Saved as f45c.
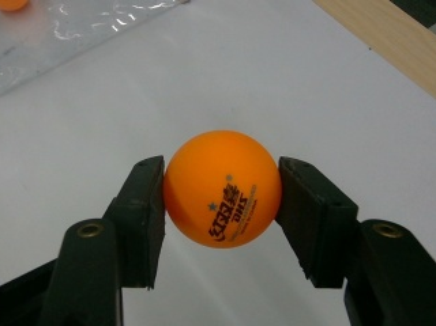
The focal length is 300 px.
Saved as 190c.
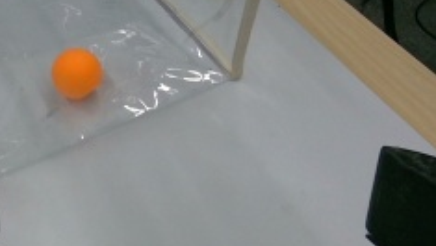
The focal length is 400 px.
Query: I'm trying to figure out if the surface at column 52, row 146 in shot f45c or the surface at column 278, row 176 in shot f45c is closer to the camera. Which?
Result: The surface at column 278, row 176 in shot f45c
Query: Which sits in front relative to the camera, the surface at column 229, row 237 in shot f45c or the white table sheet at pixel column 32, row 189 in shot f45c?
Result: The surface at column 229, row 237 in shot f45c
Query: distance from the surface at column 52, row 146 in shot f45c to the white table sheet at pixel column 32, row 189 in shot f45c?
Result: 34 mm
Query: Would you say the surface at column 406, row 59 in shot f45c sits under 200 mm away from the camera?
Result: No
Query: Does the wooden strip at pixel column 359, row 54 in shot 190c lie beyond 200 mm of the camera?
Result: Yes
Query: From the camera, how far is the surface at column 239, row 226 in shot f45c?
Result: 78 mm
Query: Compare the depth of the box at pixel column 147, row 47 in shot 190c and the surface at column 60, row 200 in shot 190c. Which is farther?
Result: The box at pixel column 147, row 47 in shot 190c
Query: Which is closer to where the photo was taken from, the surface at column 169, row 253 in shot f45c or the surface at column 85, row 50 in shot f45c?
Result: The surface at column 169, row 253 in shot f45c
